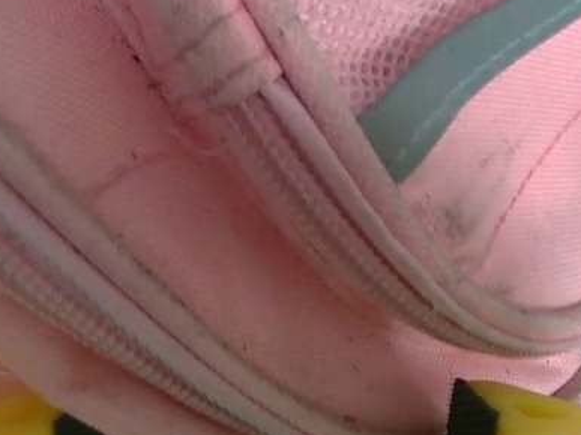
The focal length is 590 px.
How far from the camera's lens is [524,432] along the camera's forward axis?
7.4 cm

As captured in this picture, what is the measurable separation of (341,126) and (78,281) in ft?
0.129

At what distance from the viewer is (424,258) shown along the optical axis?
0.087m

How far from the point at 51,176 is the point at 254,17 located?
0.103 ft

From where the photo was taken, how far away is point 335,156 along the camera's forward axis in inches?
3.04

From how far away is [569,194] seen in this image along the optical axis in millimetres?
105

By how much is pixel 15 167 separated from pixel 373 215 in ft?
0.152

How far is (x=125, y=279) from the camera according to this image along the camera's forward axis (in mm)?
78

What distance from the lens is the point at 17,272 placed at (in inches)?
2.88

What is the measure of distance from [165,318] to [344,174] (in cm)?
3.1

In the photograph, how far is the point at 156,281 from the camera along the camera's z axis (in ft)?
0.259

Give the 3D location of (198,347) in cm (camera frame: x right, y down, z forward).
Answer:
(-1.3, 1.8, 8.4)

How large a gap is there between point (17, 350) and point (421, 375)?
0.205ft

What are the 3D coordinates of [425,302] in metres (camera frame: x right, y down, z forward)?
(0.020, 0.013, 0.090)

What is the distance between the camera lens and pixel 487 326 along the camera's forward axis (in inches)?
3.71

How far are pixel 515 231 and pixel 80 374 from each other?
73 mm

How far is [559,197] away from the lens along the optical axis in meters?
0.104

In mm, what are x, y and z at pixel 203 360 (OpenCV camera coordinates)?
(-12, 20, 84)
